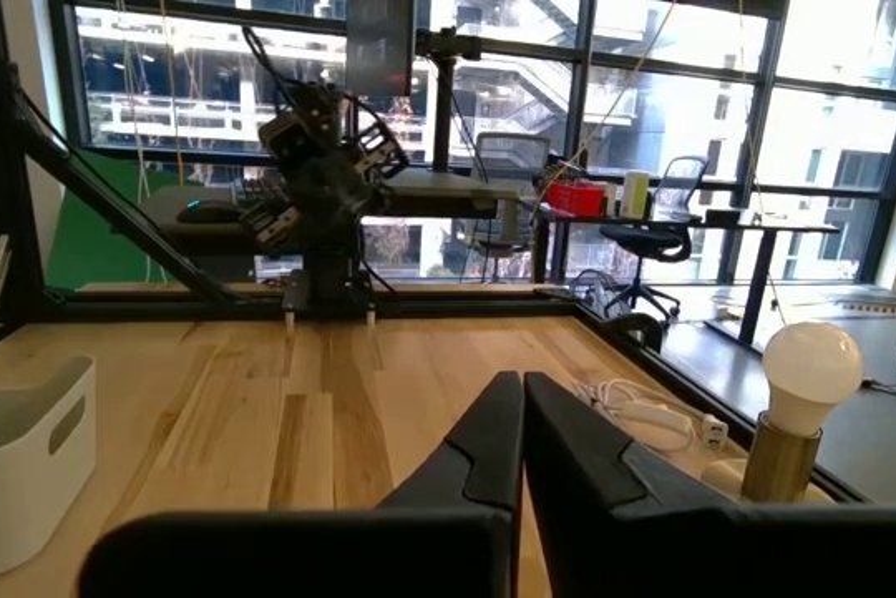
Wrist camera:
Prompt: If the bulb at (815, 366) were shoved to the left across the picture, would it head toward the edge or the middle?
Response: the middle

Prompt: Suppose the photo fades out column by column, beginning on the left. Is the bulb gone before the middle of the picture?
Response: no

